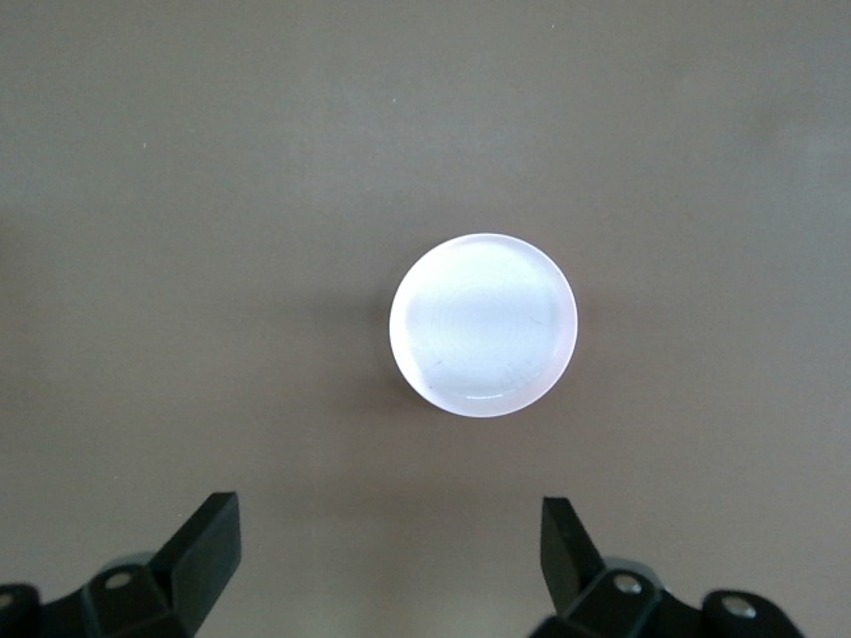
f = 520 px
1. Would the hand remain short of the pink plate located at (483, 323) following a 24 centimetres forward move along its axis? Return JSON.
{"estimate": true}
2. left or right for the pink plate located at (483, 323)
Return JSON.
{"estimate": "right"}
